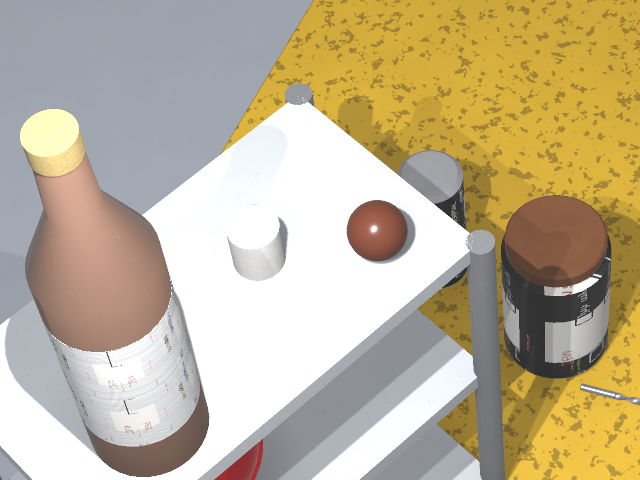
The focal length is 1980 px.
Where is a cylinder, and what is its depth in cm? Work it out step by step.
Location: (256, 242)
Edge pixels: (248, 205), (263, 279)
Apparent size = sqrt((263 - 248)^2 + (279 - 205)^2) = 76 px
True size: about 5.0 cm
Distance = focal length * true size / apparent size = 1980 * 5.0 / 76 = 130.3 cm
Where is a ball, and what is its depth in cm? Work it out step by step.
Location: (377, 230)
Edge pixels: (356, 252), (398, 209)
Apparent size = sqrt((398 - 356)^2 + (252 - 209)^2) = 60 px
True size: about 3.9 cm
Distance = focal length * true size / apparent size = 1980 * 3.9 / 60 = 128.7 cm
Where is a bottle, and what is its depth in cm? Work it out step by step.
Location: (110, 310)
Edge pixels: (39, 313), (167, 271)
Apparent size = sqrt((167 - 39)^2 + (313 - 271)^2) = 135 px
True size: about 7.3 cm
Distance = focal length * true size / apparent size = 1980 * 7.3 / 135 = 107.1 cm
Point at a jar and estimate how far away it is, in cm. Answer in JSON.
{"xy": [556, 286], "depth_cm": 150.9}
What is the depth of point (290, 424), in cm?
142.0
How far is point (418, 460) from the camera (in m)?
1.577
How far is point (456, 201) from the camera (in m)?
1.589
